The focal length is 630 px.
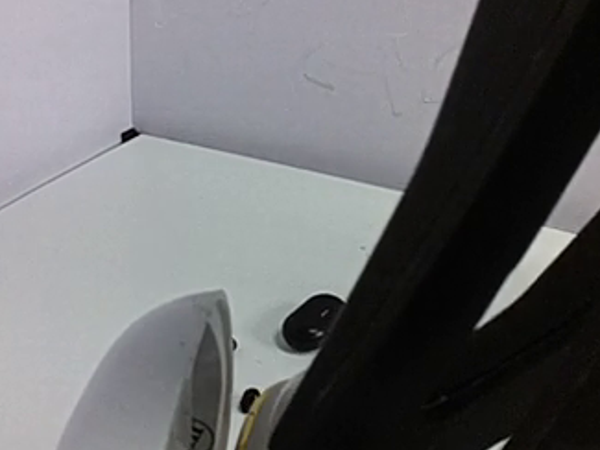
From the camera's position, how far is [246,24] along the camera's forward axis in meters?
0.816

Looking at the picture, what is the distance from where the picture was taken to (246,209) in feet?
2.351

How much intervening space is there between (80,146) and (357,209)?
0.411 meters

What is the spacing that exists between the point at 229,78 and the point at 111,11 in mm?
200

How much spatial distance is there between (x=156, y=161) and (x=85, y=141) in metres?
0.123

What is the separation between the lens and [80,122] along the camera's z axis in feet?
2.758

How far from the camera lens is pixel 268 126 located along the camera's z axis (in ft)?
2.844

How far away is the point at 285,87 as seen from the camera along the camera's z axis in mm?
832

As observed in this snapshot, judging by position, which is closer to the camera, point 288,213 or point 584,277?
point 584,277

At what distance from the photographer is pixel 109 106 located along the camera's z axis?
2.950 ft

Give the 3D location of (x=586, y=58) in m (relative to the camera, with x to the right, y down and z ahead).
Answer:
(0.024, -0.014, 0.049)

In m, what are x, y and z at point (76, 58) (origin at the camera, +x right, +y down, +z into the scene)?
(-0.304, -0.225, 0.797)

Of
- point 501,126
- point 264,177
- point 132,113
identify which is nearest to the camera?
point 501,126

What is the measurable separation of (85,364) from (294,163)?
0.481 metres

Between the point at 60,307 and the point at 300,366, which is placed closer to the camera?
the point at 300,366

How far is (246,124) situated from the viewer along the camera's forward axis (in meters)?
0.881

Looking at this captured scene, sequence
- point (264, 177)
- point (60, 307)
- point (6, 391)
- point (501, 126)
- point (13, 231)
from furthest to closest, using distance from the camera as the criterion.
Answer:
point (264, 177), point (13, 231), point (60, 307), point (6, 391), point (501, 126)

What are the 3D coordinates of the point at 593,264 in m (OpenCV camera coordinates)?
(0.039, 0.005, 0.078)

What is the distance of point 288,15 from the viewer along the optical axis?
30.95 inches

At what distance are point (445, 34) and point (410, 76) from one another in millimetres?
71

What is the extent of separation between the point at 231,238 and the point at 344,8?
327 millimetres

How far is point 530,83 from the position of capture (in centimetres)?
5.0

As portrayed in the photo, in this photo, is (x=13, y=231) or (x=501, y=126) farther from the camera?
(x=13, y=231)
